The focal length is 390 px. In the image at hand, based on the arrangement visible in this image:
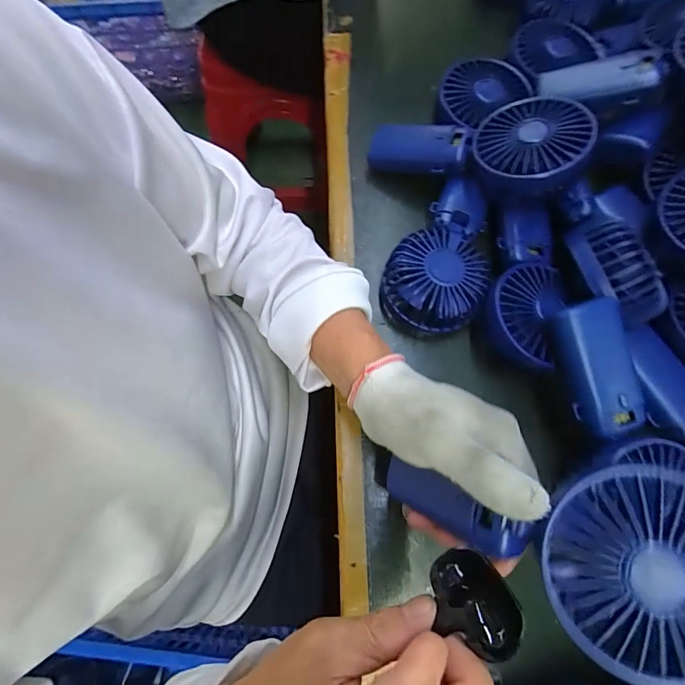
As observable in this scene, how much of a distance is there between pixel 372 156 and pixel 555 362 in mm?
247

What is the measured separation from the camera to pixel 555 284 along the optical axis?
12.44 inches

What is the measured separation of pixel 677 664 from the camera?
0.165 metres

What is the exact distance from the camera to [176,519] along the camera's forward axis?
0.315m

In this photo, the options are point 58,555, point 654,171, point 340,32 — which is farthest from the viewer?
point 340,32

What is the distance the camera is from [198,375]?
307mm

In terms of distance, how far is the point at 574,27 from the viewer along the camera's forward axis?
389 millimetres

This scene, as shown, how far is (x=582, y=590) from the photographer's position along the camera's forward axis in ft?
0.578

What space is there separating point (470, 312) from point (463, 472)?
6.69 inches

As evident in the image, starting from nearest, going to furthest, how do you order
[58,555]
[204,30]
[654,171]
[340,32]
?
[58,555] < [654,171] < [340,32] < [204,30]

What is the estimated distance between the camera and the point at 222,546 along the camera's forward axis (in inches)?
15.09

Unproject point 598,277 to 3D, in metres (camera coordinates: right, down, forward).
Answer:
(0.185, -0.047, 0.286)

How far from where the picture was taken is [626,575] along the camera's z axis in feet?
0.559

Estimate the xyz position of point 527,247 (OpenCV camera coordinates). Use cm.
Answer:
(15.7, -8.1, 33.5)

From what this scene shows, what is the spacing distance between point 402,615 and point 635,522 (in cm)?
11.3

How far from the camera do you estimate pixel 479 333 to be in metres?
0.330

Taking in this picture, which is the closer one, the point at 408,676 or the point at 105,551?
the point at 408,676

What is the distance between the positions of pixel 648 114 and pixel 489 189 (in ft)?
0.467

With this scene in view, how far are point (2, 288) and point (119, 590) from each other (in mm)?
251

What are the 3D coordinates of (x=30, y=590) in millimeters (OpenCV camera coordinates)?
(-190, 151, 241)

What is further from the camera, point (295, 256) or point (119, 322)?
point (295, 256)

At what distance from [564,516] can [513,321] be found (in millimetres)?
148

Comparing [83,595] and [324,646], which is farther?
[83,595]
